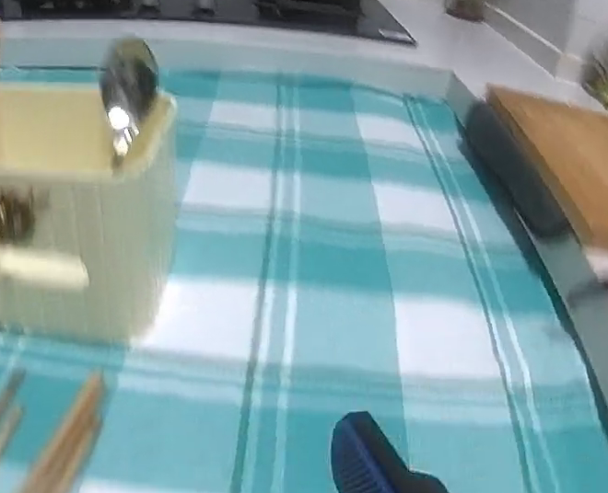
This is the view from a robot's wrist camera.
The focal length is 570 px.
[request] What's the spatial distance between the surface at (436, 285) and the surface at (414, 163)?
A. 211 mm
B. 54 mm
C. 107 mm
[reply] A.
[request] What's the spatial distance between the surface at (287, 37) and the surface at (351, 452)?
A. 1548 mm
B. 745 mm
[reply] B.
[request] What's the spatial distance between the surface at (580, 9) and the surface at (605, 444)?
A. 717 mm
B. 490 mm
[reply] A.
